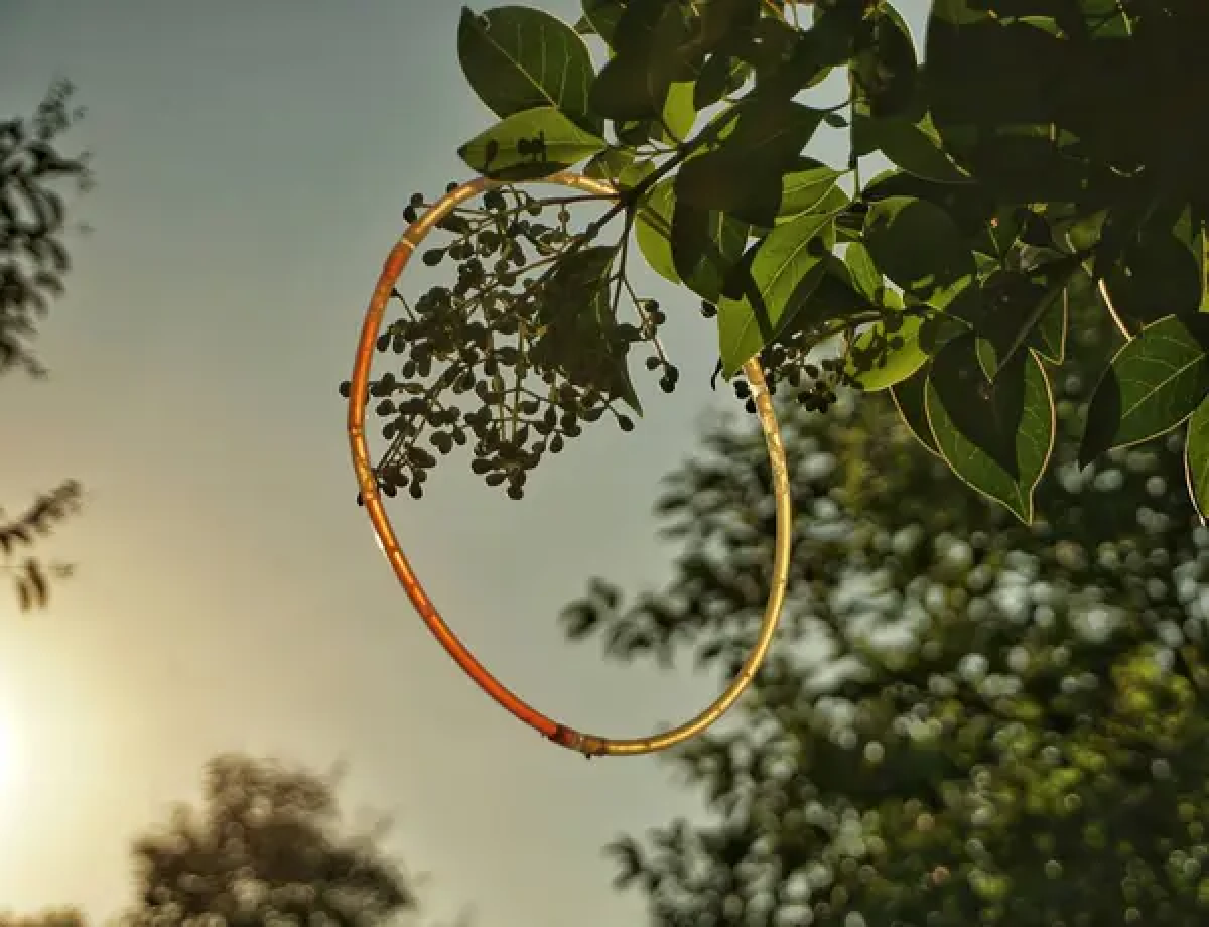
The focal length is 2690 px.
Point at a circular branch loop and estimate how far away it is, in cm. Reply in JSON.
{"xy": [412, 577], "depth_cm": 116.9}
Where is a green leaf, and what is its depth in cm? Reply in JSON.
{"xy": [992, 422], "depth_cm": 99.2}
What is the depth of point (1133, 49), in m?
0.890
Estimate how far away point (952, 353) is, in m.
0.991
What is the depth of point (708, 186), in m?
0.926
